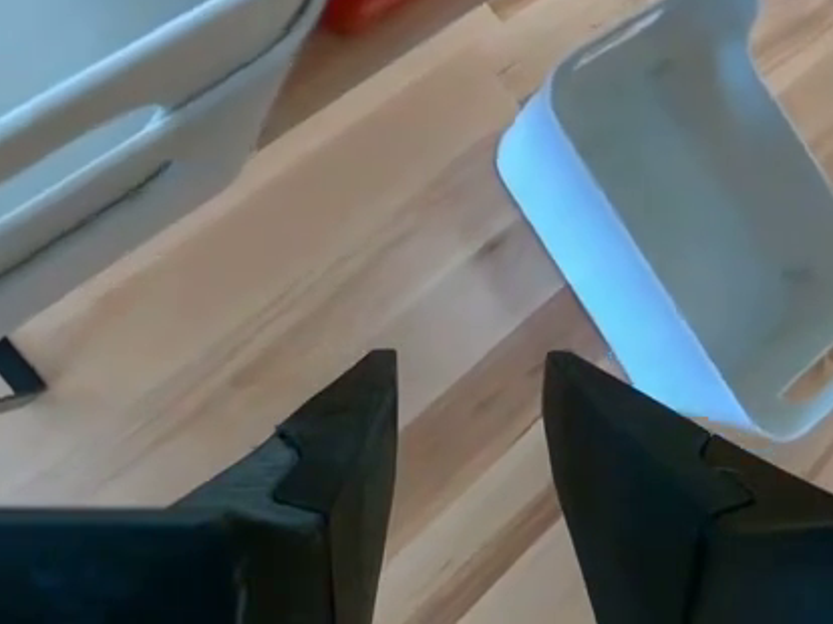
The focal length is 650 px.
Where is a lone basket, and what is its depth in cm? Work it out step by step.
Position in the image: (721, 244)
Opposite edges: (586, 309), (815, 162)
Size in pixels = √((815 - 586)² + (309 - 162)²) = 272 px
Actual size ≈ 14.7 cm
Depth = focal length × actual size / size in pixels = 650 × 14.7 / 272 = 35.1 cm
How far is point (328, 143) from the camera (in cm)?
32.8
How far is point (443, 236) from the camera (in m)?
0.337
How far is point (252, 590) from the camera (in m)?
0.036
